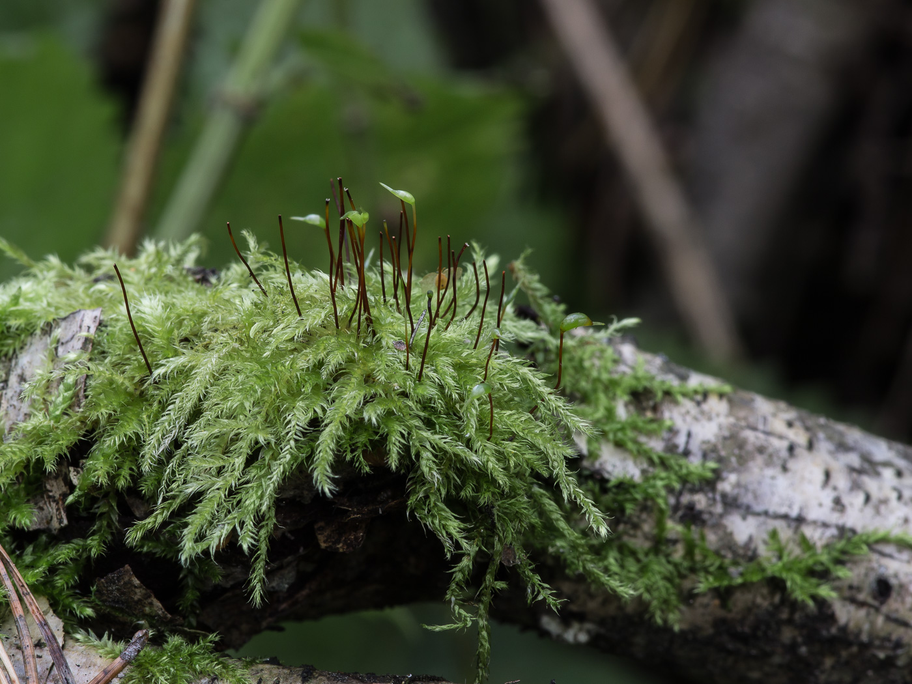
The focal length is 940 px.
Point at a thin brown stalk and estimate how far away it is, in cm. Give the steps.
Position in the image: (331, 269)
Edges: (326, 198), (337, 329)
Span in pixels = sqrt((337 - 326)^2 + (329 - 198)^2) = 131 px
Actual span: about 1.4 cm
Distance = focal length * actual span / span in pixels = 940 * 1.4 / 131 = 10.0 cm
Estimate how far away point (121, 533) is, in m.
0.097
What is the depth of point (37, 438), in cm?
9.7
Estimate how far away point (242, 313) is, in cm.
10.1
